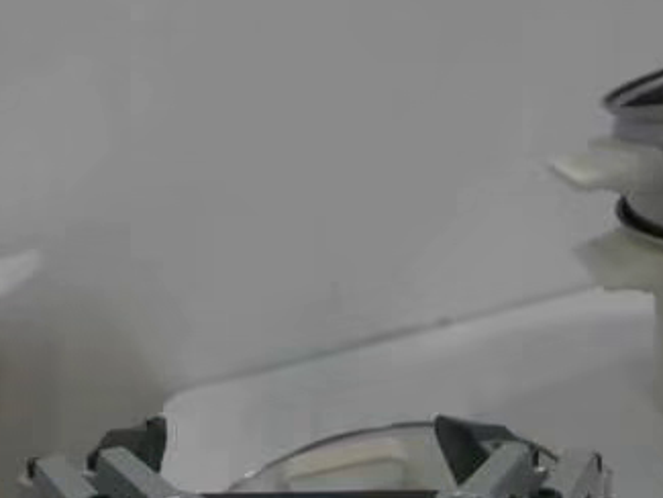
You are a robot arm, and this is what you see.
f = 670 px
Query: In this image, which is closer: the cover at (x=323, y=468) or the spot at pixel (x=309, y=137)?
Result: The cover at (x=323, y=468)
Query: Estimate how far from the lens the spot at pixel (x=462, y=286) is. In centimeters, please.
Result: Around 73.8cm
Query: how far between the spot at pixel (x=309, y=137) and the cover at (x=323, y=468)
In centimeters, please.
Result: Around 38.8cm
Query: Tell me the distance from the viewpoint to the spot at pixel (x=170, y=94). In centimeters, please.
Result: Around 70.0cm
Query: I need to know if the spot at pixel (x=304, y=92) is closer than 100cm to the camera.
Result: Yes
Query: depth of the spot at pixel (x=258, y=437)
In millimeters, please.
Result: Around 596mm
